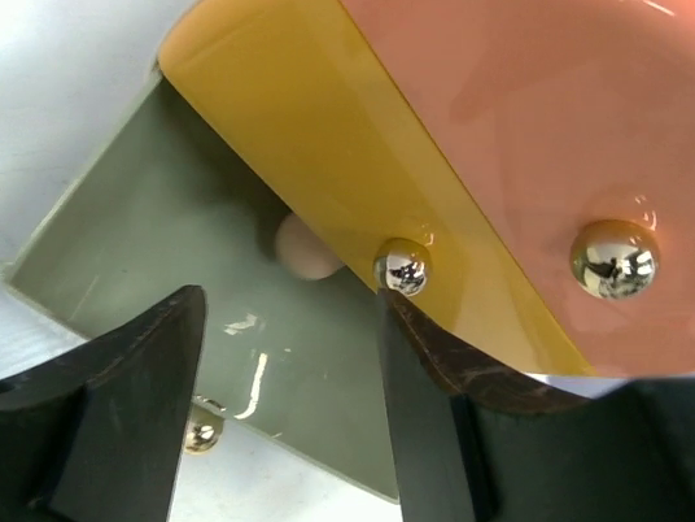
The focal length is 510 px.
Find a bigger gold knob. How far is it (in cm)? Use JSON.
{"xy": [615, 256], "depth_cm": 14.0}
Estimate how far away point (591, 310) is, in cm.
18.0
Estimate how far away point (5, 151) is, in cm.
22.4
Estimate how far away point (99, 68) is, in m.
0.253
